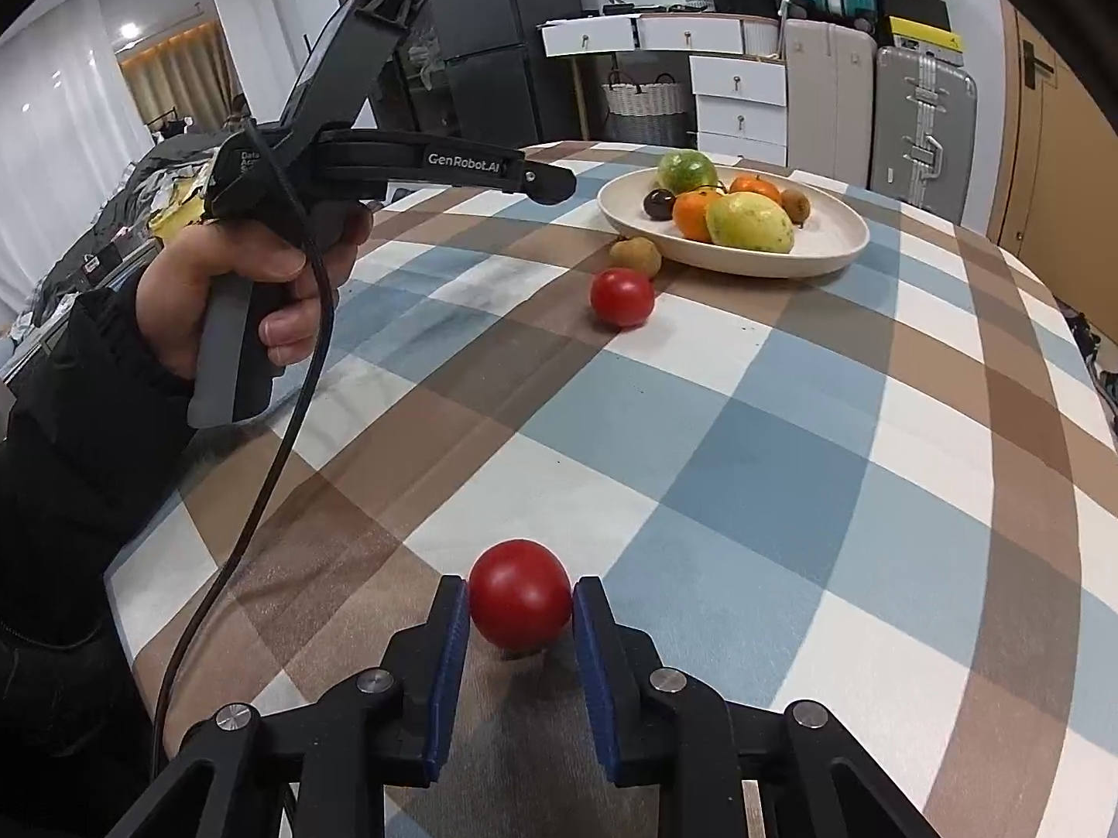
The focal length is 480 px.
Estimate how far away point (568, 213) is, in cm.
35.5
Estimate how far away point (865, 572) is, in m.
0.127
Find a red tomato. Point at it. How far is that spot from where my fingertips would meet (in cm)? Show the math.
Where the fingertips would meet: at (525, 606), depth ≈ 12.9 cm
Red tomato: at (520, 593), depth ≈ 11.5 cm
Ahead = object depth − fingertip depth = 11.5 − 12.9 = -1.4 cm
Right of the fingertips ≈ -0.1 cm
Down from the fingertips ≈ -0.8 cm
Distance = √(ahead² + right² + down²) = √((-1.4)² + (-0.1)² + (-0.8)²) = 1.6 cm
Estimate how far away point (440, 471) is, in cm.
19.0
